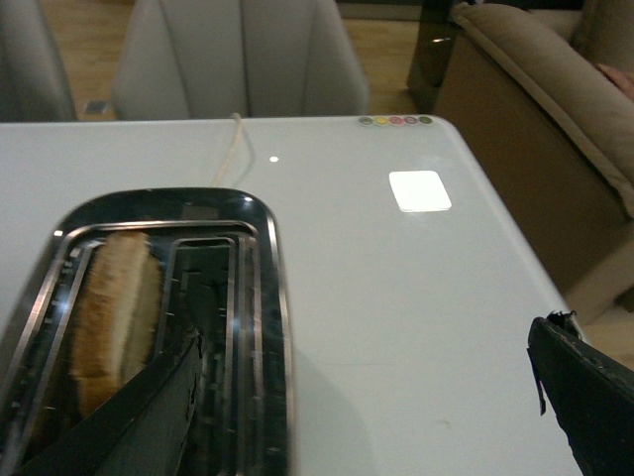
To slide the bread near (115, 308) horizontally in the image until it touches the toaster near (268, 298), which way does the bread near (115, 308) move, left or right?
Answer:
right
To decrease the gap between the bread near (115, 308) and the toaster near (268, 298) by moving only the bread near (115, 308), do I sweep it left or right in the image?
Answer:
right
